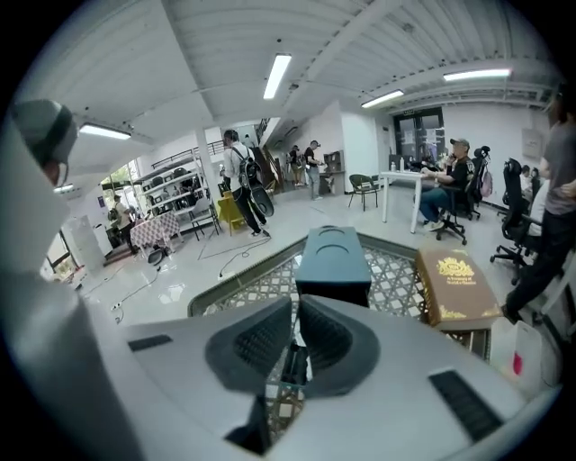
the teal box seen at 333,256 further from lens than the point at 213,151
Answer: No.
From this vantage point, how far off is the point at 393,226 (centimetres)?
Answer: 175 centimetres.
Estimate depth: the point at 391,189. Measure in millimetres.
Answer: 3587 millimetres.
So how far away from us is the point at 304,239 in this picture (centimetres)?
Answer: 55 centimetres.
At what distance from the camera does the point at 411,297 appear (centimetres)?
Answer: 23 centimetres.
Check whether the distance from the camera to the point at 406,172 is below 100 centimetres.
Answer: No.
